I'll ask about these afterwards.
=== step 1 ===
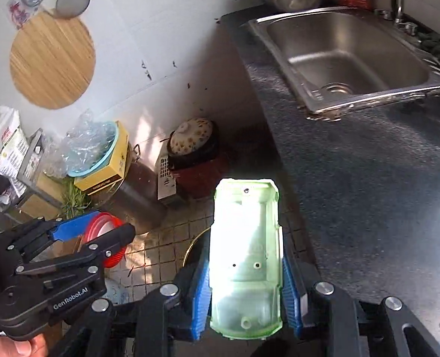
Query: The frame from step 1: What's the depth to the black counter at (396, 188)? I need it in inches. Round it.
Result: 9 inches
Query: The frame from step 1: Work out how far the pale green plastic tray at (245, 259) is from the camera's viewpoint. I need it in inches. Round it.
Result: 4 inches
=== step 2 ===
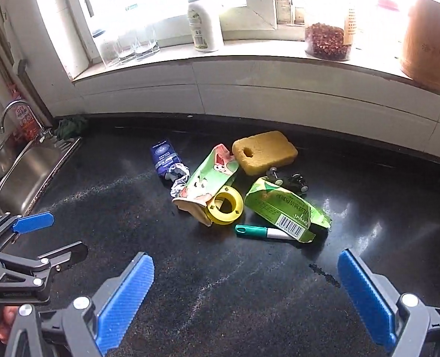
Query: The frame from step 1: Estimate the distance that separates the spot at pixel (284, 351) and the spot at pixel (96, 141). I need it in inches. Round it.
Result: 45 inches
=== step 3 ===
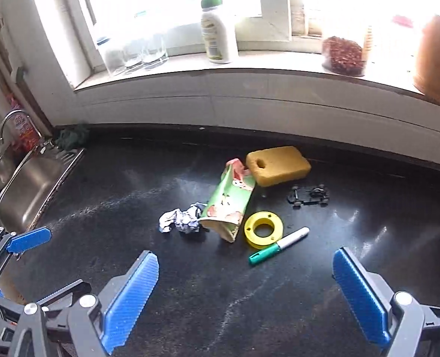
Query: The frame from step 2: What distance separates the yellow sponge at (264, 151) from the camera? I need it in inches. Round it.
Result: 15 inches
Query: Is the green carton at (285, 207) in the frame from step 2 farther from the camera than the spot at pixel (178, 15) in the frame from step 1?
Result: No
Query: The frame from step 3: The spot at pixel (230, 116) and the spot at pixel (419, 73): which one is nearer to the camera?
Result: The spot at pixel (419, 73)
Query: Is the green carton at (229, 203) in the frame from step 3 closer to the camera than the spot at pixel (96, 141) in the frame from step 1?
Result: Yes
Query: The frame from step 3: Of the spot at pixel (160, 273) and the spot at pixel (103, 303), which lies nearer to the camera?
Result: The spot at pixel (103, 303)
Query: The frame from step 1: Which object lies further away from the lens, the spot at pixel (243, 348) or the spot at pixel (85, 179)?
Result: The spot at pixel (85, 179)
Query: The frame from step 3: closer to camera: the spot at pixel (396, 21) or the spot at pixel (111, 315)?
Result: The spot at pixel (111, 315)
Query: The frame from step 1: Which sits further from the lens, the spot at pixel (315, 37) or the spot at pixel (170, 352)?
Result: The spot at pixel (315, 37)
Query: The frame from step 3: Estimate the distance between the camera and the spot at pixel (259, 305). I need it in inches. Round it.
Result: 11 inches
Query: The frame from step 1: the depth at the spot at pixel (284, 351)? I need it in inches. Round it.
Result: 28 inches
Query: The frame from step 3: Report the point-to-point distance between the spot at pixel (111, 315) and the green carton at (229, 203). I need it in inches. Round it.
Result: 11 inches
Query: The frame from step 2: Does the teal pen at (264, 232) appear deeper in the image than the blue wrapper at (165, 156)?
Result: No
